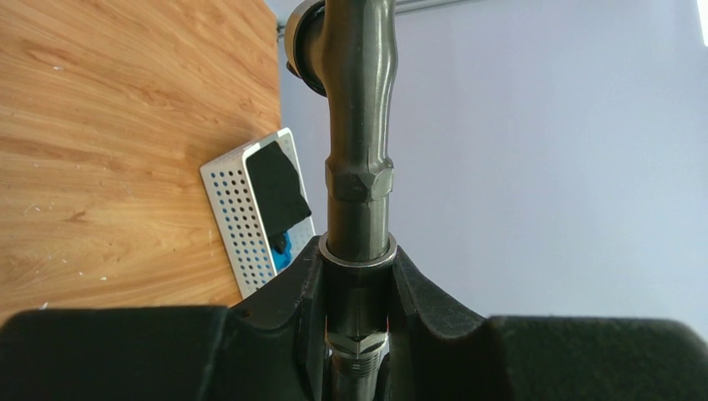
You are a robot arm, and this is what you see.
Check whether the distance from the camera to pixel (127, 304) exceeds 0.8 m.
no
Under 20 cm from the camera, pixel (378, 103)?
yes
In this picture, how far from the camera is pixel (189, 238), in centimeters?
52
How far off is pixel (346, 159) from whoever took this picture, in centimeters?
10
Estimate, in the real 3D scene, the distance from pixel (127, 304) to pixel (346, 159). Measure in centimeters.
43
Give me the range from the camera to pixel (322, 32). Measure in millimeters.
92
